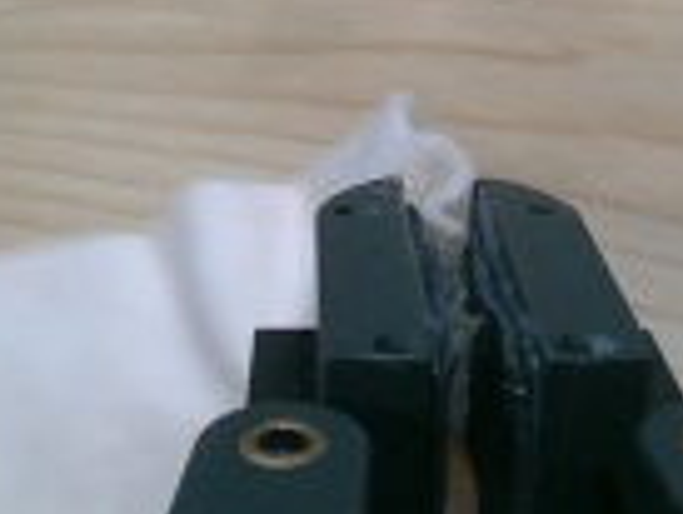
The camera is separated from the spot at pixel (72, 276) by 17.3 centimeters.
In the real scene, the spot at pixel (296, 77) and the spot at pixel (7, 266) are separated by 6.3 centimeters, point to point.
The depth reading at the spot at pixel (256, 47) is 20.9 centimeters.
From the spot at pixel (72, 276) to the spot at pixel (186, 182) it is 3.1 centimeters.
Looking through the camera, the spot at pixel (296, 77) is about 20.1 centimeters away.
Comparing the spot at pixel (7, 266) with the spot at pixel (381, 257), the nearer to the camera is the spot at pixel (381, 257).
